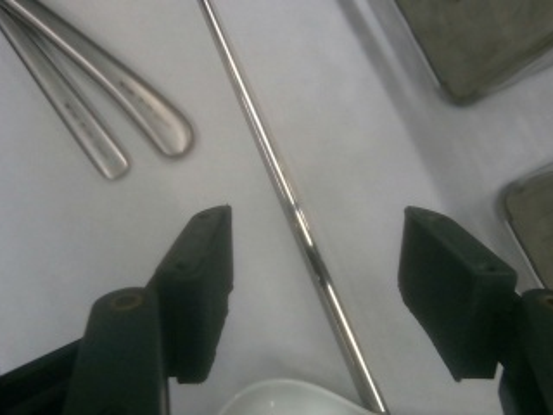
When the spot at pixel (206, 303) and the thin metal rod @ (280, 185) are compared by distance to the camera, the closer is the spot at pixel (206, 303).
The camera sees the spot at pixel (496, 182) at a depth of 169 millimeters.
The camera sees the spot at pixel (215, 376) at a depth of 155 millimeters.
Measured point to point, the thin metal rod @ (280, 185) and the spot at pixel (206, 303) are 98 millimeters apart.
